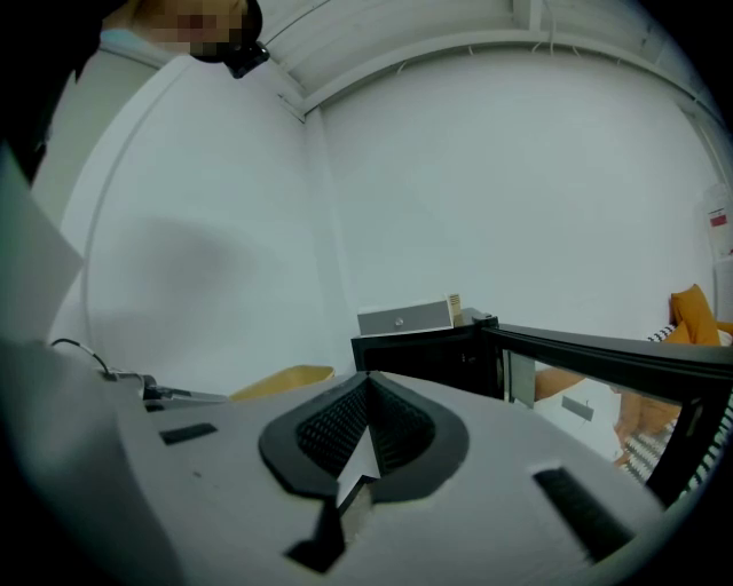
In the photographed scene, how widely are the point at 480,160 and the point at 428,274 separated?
61.7 centimetres

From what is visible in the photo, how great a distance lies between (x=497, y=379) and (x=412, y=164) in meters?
0.940

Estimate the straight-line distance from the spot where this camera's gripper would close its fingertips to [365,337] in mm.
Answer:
375

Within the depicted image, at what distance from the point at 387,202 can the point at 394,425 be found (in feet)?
2.872

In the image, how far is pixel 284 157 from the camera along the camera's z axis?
784 mm

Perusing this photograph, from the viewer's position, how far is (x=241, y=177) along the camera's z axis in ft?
1.806

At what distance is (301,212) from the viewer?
0.857 metres

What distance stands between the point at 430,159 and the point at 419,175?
10.9 cm

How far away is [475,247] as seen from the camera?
2.134ft

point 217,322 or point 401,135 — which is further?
point 401,135

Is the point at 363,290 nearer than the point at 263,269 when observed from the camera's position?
No

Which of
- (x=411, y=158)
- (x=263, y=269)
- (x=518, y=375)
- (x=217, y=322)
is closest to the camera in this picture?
(x=518, y=375)

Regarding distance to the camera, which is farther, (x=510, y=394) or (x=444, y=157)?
(x=444, y=157)

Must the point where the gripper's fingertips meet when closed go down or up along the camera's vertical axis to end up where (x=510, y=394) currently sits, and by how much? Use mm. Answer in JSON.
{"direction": "down", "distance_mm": 165}

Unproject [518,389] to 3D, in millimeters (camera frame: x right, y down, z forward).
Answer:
(301, 198, 254)

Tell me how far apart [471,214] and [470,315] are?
0.461 metres

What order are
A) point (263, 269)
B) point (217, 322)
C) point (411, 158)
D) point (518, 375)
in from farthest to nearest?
point (411, 158), point (263, 269), point (217, 322), point (518, 375)

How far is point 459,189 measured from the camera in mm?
665

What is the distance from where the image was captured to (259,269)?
1.966ft

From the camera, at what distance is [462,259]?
672mm

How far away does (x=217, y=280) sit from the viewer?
448mm

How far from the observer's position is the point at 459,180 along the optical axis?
26.06 inches

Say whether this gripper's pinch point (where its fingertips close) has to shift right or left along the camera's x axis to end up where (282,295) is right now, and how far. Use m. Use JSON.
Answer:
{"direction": "left", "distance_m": 0.350}

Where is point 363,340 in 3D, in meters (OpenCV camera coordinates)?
(-0.013, 0.139, 0.477)

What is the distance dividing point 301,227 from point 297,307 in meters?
0.424

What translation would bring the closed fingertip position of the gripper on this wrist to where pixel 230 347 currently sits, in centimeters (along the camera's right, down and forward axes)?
(-42.9, 12.5, 34.3)

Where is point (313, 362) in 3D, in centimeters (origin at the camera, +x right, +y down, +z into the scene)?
(-25.3, 32.6, 74.2)
